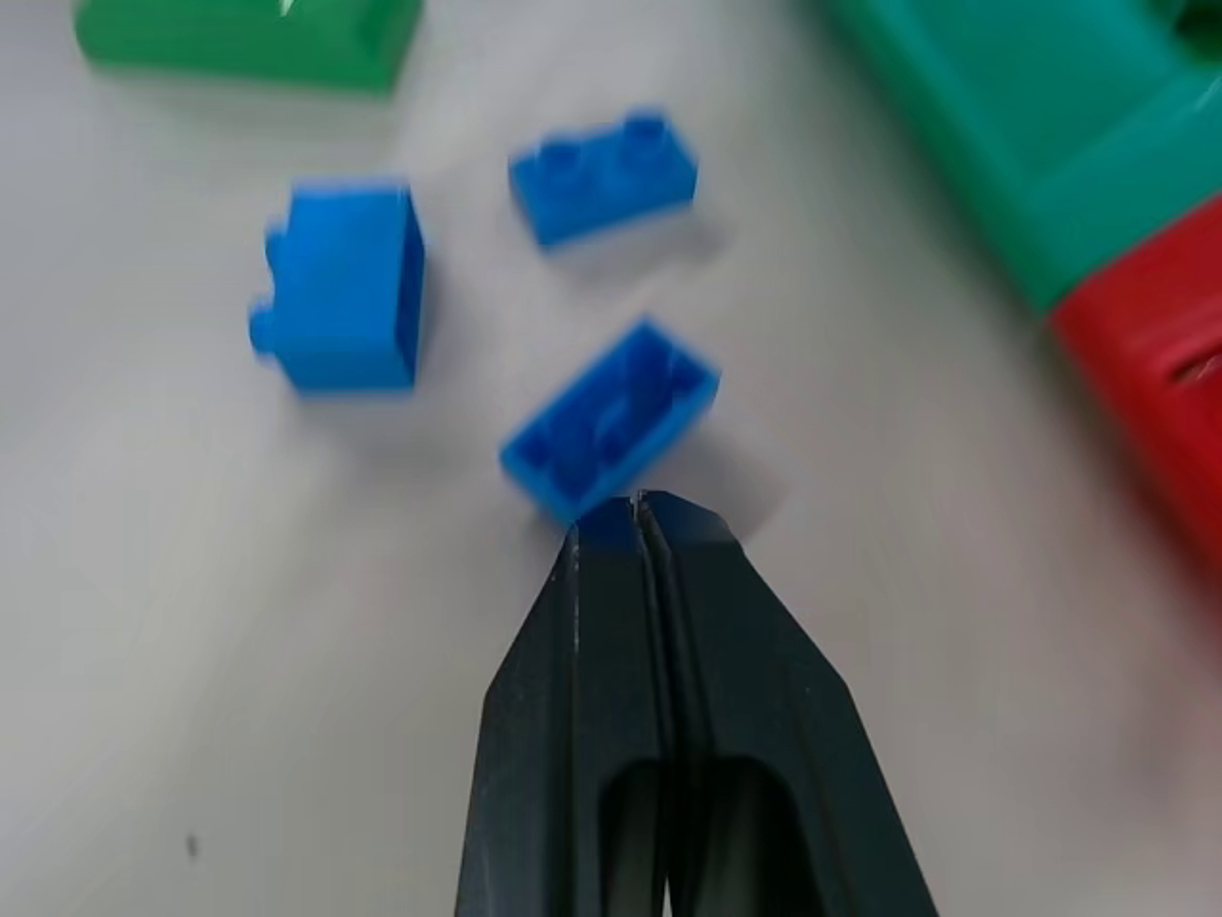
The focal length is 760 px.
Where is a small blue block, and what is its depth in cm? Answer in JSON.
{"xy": [613, 421], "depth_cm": 11.0}
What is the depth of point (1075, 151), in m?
0.106
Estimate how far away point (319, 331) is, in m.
0.113
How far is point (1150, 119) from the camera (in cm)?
9.8
